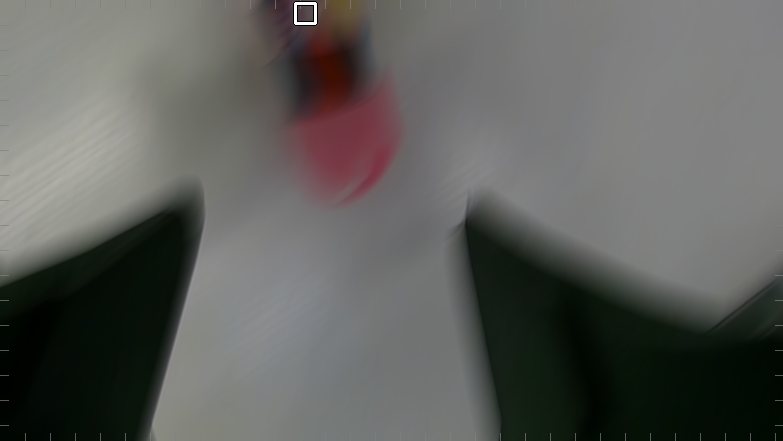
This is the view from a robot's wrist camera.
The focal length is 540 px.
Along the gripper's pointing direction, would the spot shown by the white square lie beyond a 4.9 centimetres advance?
yep
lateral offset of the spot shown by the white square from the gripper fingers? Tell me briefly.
Best guess: 0.9 centimetres to the left.
